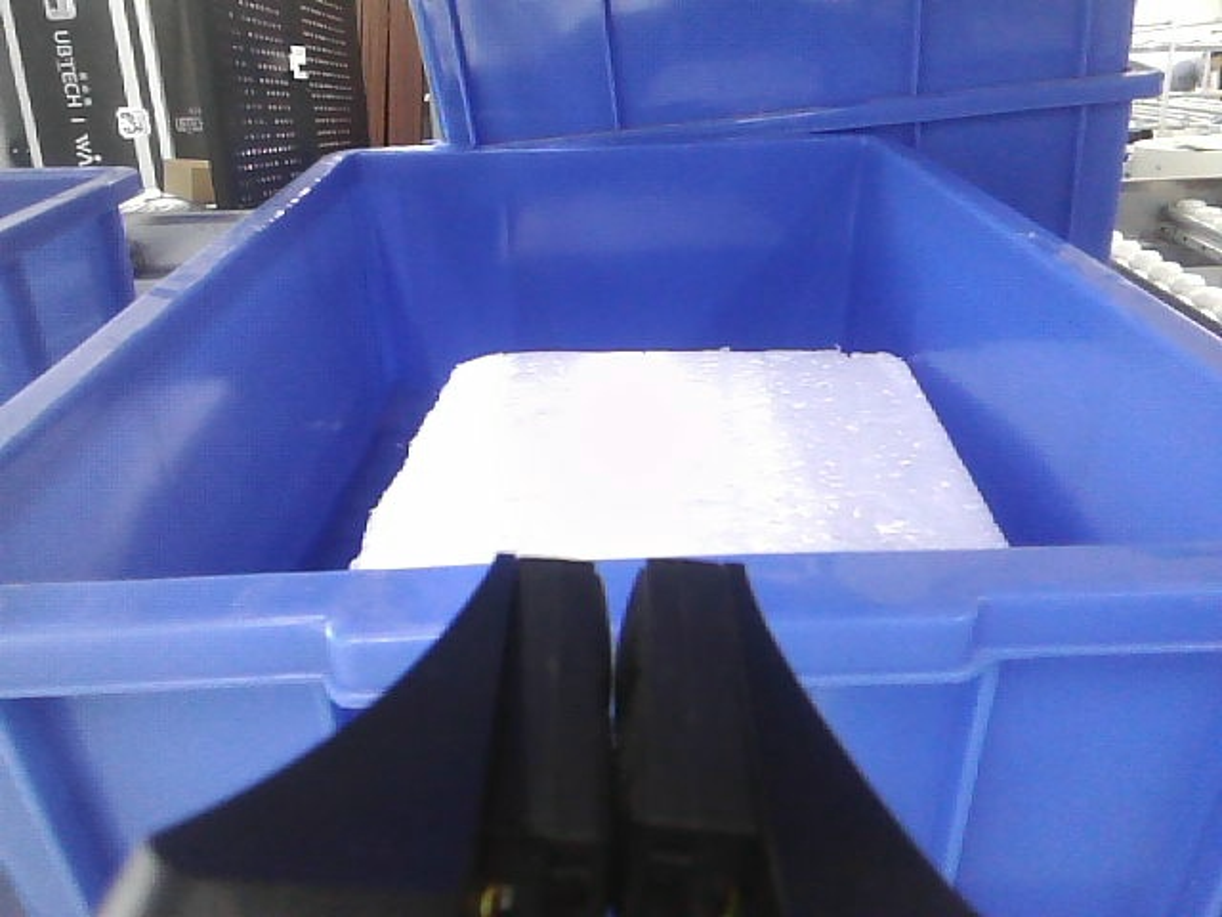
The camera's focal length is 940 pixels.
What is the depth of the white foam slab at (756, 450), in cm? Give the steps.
Physical size ≈ 24.3 cm
Edge pixels: (404, 462), (951, 444)
Apparent size = √((951 − 404)² + (462 − 444)²) = 547 px
Depth = focal length × physical size / apparent size = 940 × 24.3 / 547 = 41.8 cm
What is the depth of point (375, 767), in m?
0.072
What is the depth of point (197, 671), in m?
0.191
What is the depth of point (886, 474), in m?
0.388
